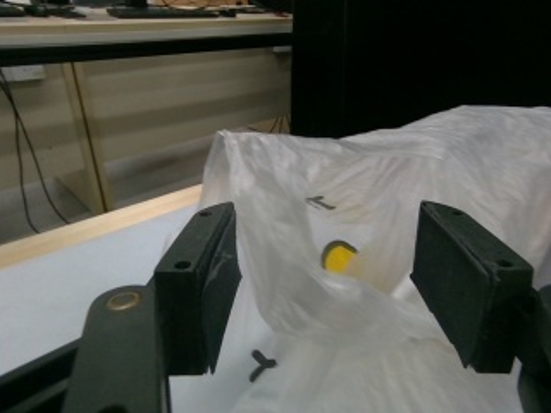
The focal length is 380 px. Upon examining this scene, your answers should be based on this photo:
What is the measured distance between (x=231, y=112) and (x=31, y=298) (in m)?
1.657

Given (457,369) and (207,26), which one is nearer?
(457,369)

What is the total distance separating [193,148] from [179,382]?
2132 mm

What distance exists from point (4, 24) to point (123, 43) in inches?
17.06

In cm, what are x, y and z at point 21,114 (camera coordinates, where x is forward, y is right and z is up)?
(123.6, -82.1, 29.9)

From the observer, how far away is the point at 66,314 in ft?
1.034

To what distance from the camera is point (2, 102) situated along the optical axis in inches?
46.65

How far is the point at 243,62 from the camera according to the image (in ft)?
5.976

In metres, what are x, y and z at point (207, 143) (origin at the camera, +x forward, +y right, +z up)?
(2.377, -0.425, 0.397)

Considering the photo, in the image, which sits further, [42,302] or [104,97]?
[104,97]

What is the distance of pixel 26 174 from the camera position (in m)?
1.317

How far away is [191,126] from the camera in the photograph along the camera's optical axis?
1755 mm

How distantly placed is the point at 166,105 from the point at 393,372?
5.111 ft

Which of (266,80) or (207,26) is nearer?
(207,26)

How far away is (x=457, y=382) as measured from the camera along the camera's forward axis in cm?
26.6

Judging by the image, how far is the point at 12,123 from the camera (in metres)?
1.226

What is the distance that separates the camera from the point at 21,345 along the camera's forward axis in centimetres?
28.9
